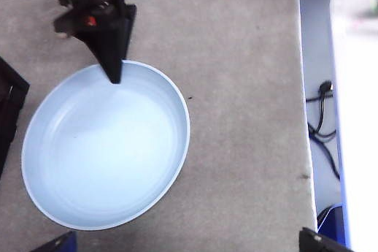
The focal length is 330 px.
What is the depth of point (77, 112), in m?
0.421
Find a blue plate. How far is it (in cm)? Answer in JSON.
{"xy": [103, 143], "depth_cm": 39.5}
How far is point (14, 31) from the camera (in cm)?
52.5
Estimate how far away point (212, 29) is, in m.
0.427
